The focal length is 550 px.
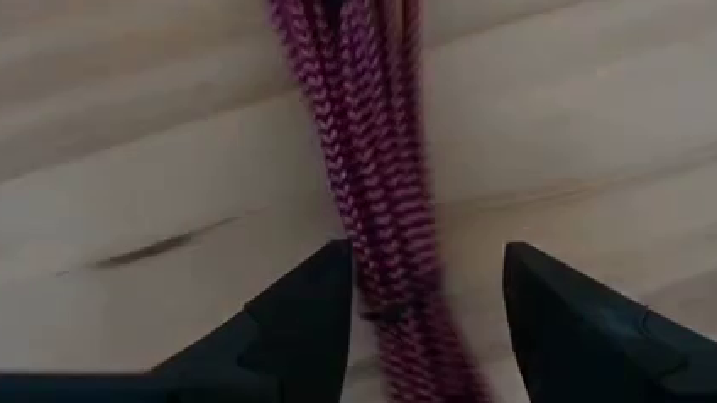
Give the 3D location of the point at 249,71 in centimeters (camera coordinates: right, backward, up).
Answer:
(-2.1, -10.7, 2.5)

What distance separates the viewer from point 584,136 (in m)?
0.114

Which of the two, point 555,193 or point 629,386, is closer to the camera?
point 629,386

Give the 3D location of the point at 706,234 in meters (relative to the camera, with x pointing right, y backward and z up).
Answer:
(0.079, -0.120, -0.008)

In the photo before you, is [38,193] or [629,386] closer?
[629,386]

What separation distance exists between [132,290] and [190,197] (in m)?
0.023

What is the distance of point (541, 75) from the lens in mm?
111

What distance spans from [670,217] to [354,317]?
0.074 metres

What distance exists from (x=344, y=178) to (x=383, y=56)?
2.5cm

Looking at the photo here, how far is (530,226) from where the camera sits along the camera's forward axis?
0.117 meters

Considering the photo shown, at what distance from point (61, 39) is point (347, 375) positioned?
0.089 m

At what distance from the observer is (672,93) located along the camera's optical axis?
11.3 centimetres

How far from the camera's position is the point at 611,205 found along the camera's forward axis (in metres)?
0.118

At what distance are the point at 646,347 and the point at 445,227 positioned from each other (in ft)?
0.182

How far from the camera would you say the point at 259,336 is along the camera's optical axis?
2.67 inches

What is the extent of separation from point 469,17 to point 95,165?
0.079 meters

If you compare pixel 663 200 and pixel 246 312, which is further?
pixel 663 200

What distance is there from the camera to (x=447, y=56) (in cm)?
10.9

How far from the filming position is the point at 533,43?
10.9cm

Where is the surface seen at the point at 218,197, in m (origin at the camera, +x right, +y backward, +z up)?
(-0.028, -0.112, 0.001)

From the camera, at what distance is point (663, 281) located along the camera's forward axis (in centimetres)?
12.2
